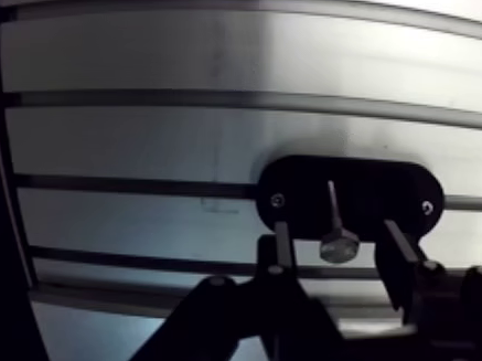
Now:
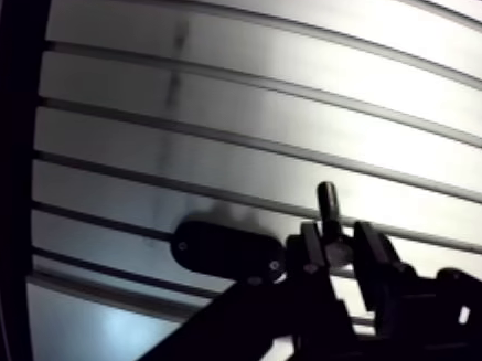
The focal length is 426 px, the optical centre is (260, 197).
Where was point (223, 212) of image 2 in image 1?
[337, 135]
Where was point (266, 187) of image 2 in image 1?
[400, 82]
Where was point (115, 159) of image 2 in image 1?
[138, 74]
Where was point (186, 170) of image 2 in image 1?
[265, 71]
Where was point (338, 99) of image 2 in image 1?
out of view
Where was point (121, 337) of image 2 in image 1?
hidden
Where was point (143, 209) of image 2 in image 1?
[198, 151]
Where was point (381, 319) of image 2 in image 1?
on the gripper
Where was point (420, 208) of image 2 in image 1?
out of view
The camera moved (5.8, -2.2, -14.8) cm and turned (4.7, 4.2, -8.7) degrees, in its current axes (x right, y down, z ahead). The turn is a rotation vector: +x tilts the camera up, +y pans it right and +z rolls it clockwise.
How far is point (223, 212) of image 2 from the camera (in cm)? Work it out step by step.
Match in image 1: (337, 135)
Lens distortion: small
Corrected for the turn = (337, 135) rotated by (-4.7, -4.2, 8.7) degrees = (310, 180)
Parallax in x = 310 - 223 = 87 px
Pixels from centre = 310 - 260 = 50 px
Depth = (focal length × move right - pixels from centre × move ahead) / parallax = (426 × 5.8 - 50 × (-14.8)) / 87 = (2470.8 - (-740)) / 87 = 3210.8 / 87 = 36.9 cm
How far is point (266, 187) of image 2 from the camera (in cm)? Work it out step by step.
Match in image 1: (400, 82)
Lens distortion: too large to triangulate
Depth ≈ 35.9 cm
